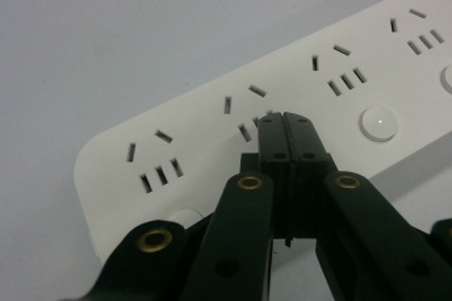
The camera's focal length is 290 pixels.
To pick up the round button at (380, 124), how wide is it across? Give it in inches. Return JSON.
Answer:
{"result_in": 0.5}
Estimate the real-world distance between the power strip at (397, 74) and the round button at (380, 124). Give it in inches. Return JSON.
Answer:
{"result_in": 1.0}
